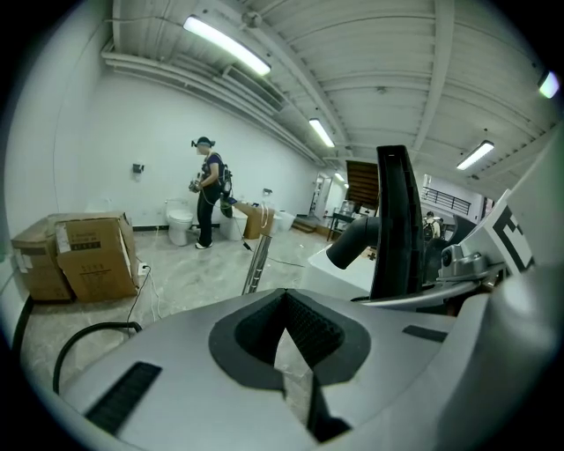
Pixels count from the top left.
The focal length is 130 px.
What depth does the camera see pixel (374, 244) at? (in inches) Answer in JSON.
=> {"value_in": 5.4}
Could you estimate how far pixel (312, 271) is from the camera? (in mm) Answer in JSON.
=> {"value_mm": 942}
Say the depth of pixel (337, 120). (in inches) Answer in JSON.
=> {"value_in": 84.7}
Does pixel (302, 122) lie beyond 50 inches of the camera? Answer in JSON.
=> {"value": true}
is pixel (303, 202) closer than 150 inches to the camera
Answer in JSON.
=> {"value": false}
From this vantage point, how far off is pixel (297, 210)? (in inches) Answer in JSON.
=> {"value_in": 186.5}
